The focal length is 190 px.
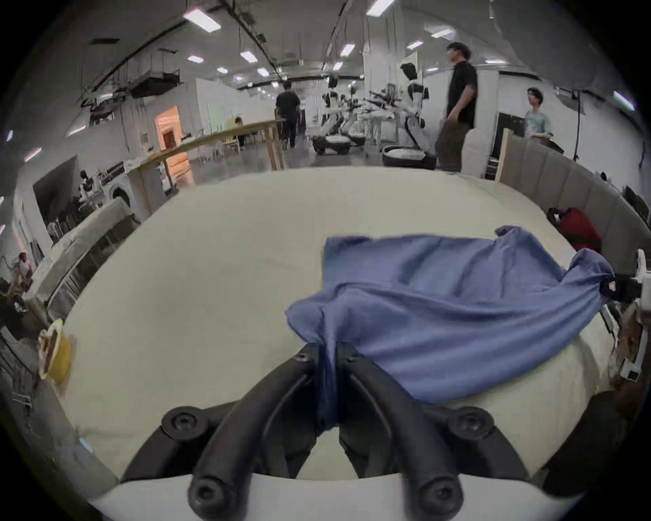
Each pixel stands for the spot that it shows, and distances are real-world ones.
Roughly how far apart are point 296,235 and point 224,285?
0.188 metres

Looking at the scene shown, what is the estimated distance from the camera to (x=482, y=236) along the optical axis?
0.393 metres

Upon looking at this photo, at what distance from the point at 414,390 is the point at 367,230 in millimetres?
340

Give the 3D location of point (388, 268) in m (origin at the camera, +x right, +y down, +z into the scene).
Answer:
(0.097, 0.012, 0.287)

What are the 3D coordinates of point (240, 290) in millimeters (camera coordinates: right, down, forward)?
(-146, 50, 305)

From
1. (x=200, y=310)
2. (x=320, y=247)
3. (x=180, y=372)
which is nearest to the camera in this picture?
(x=180, y=372)

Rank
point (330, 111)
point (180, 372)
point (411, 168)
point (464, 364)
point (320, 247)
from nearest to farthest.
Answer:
point (464, 364), point (180, 372), point (320, 247), point (411, 168), point (330, 111)

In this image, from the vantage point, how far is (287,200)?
1.909ft

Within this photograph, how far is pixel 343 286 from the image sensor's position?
0.218 meters

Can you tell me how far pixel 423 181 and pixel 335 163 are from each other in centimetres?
245.8

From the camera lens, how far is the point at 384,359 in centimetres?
15.9

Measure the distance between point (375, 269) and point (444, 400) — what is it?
0.659 feet

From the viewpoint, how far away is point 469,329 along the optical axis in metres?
0.167

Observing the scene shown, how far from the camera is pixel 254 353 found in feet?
0.720

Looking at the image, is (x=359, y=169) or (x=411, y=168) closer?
(x=359, y=169)

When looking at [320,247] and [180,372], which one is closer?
[180,372]

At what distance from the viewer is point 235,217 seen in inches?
20.62

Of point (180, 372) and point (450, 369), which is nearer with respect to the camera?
point (450, 369)

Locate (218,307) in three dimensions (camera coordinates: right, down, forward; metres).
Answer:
(-0.176, 0.076, 0.279)

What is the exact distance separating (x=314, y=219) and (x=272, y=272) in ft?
0.648

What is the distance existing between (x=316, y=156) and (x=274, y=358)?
12.495ft

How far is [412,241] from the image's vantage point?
33.2 cm

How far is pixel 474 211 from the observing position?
504 mm
